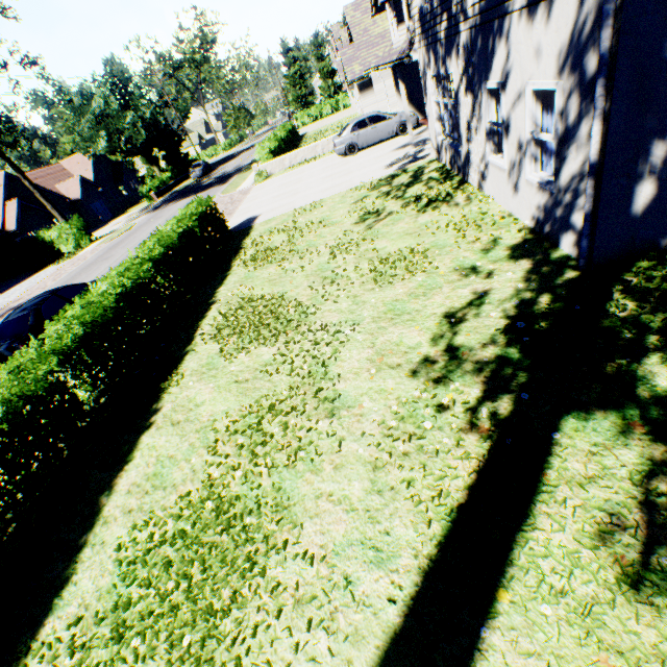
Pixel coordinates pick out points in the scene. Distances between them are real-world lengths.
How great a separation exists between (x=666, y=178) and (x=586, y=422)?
3.68 m

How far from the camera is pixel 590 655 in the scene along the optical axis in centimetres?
236

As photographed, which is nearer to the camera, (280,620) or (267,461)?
(280,620)

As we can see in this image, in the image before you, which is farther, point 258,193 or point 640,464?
point 258,193

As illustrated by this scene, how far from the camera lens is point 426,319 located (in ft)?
19.0

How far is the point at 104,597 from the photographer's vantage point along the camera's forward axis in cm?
391

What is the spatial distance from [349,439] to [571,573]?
98.4 inches

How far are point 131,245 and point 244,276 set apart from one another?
625 inches

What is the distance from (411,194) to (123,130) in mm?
44849

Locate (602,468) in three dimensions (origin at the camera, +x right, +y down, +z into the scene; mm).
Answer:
(2583, 1294, 3197)

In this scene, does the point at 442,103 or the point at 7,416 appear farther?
the point at 442,103

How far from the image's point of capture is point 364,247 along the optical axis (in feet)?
29.6

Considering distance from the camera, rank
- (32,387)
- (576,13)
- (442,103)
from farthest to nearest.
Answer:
(442,103) > (32,387) > (576,13)

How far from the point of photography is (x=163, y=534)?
167 inches

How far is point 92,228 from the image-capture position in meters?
40.5

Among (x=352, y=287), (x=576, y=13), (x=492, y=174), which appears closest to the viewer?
(x=576, y=13)

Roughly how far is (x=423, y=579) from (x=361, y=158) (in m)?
19.0

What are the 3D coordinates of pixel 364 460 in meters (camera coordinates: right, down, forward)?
(0.38, 1.57, 4.13)

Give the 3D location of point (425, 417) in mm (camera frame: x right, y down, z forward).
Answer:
(1188, 1081, 4297)

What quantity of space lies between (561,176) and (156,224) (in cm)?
2650

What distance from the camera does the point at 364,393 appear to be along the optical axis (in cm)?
498

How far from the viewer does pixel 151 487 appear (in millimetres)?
4988

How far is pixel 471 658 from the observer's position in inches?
100.0
